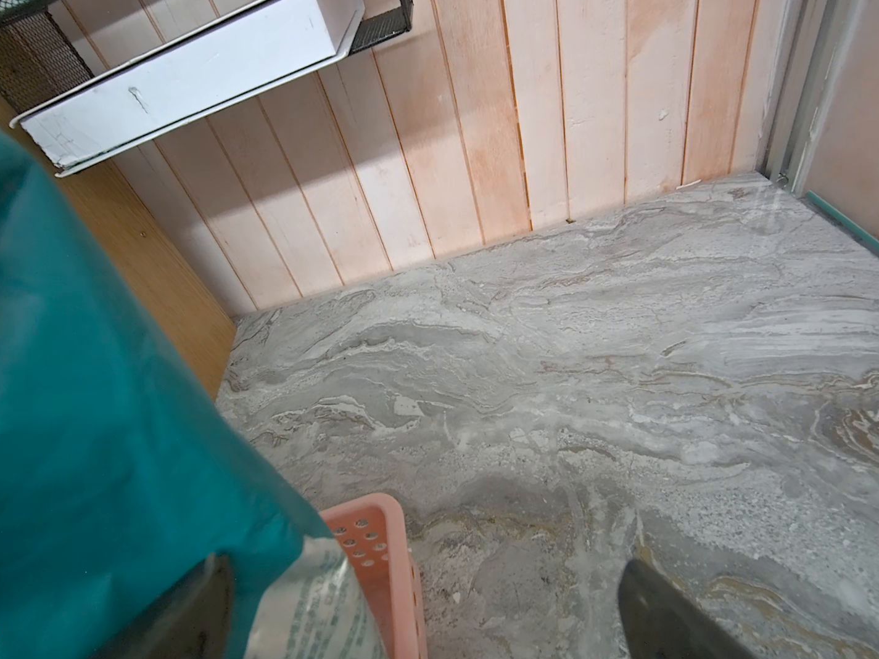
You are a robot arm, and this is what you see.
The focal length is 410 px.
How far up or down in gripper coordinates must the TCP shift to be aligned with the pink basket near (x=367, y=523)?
Shift 4.9 inches down.

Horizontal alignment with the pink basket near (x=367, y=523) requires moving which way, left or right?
Pretty sure it's left.

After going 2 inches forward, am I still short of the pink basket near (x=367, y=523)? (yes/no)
yes

